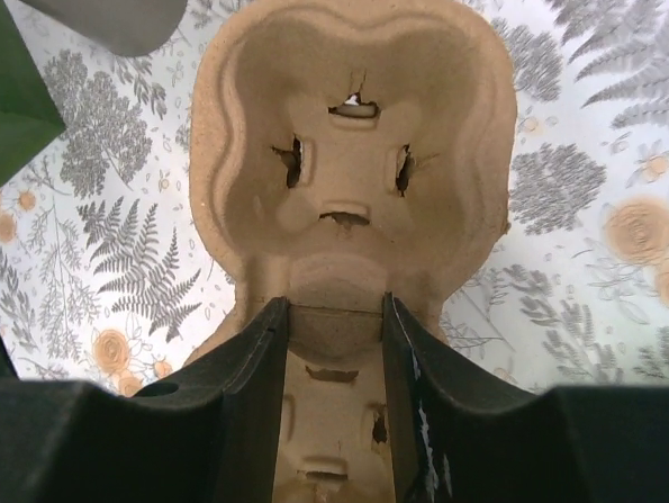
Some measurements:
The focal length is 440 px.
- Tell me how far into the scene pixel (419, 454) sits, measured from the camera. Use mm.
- It's about 79 mm away.
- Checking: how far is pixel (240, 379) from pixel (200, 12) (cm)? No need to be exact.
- Somewhere around 38 cm.
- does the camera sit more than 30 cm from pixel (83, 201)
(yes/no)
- yes
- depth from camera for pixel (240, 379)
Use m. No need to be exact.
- 0.08 m.
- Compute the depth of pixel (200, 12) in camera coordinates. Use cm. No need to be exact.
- Pixel (200, 12) sits about 37 cm away.
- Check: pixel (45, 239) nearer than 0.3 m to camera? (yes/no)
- no
